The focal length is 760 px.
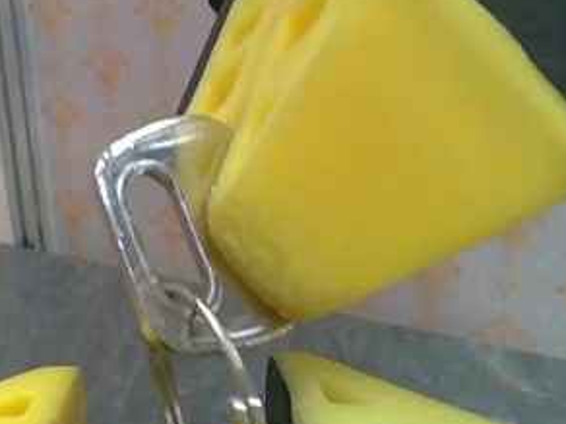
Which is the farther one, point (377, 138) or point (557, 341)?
point (557, 341)

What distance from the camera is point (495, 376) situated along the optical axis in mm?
684

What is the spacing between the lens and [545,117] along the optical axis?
8.0 cm

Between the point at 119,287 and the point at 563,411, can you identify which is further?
the point at 119,287

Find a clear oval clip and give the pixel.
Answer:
(148, 212)

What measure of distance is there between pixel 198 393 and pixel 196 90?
0.57 m

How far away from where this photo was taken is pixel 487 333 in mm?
785

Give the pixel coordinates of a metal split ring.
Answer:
(229,357)

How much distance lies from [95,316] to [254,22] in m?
0.69

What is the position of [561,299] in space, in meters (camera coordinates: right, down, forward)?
(0.248, 0.076, 0.746)

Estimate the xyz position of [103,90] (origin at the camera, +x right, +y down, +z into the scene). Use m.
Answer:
(-0.203, -0.137, 0.840)

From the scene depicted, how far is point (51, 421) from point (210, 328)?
0.71 inches

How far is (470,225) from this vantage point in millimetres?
80

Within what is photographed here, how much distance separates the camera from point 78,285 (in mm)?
816

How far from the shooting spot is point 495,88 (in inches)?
3.10

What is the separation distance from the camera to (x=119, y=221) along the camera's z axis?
2.88 inches

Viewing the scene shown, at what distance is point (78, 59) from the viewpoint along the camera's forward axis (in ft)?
2.74

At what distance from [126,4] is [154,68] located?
2.95 inches

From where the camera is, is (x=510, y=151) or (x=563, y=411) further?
(x=563, y=411)
